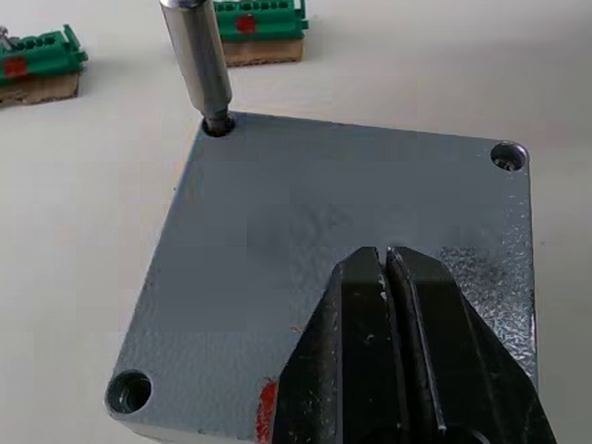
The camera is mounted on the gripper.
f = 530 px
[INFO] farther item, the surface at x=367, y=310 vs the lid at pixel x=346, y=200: The lid at pixel x=346, y=200.
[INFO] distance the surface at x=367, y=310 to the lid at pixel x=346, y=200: 0.04m.
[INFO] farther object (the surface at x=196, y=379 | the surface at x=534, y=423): The surface at x=196, y=379.
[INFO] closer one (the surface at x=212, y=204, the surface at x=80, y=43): The surface at x=212, y=204.
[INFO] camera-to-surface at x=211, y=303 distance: 0.10m.
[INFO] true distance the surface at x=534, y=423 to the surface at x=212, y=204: 0.08m.
